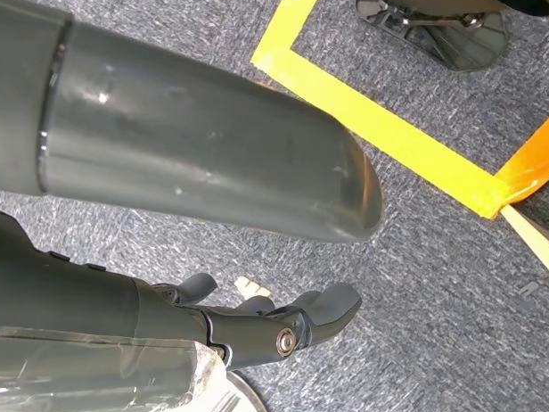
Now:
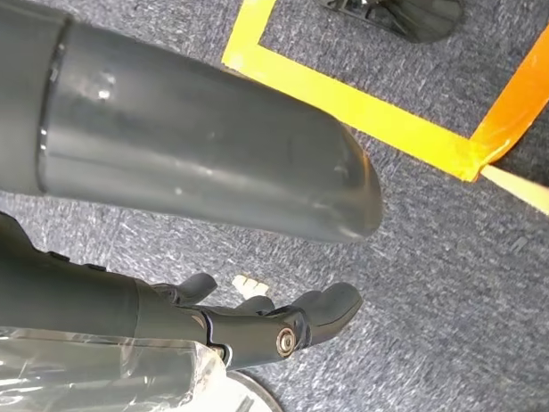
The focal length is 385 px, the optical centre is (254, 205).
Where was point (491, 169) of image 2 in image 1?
[510, 210]
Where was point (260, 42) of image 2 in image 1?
[292, 47]
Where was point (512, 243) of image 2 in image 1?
[522, 286]
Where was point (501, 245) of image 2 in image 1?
[510, 287]
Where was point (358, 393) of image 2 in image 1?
[345, 408]
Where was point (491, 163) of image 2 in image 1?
[512, 203]
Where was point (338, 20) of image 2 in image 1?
[375, 36]
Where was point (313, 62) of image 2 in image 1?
[344, 75]
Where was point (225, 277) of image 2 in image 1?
[228, 277]
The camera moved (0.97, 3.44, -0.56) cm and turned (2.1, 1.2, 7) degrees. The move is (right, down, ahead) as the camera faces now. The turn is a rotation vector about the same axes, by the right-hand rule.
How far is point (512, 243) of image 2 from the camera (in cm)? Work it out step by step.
Same point in image 1: (522, 286)
Lens distortion: small
Without the rotation = (522, 286) rotated by (-2.1, -1.2, -7) degrees = (521, 267)
Disparity in y = 267 − 243 = 24 px
Pixels from centre = 267 − 205 = 62 px
Depth = (focal length × move down − pixels from centre × move ahead) / disparity = (385 × 3.44 − 62 × (-0.56)) / 24 = (1324.4 − (-34.72)) / 24 = 1359.12 / 24 = 56.6 cm
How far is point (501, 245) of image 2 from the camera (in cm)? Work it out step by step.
Same point in image 1: (510, 287)
Lens distortion: small
Without the rotation = (510, 287) rotated by (-2.1, -1.2, -7) degrees = (509, 269)
Disparity in y = 269 − 245 = 24 px
Pixels from centre = 269 − 205 = 64 px
Depth = (focal length × move down − pixels from centre × move ahead) / disparity = (385 × 3.44 − 64 × (-0.56)) / 24 = (1324.4 − (-35.84)) / 24 = 1360.24 / 24 = 56.7 cm
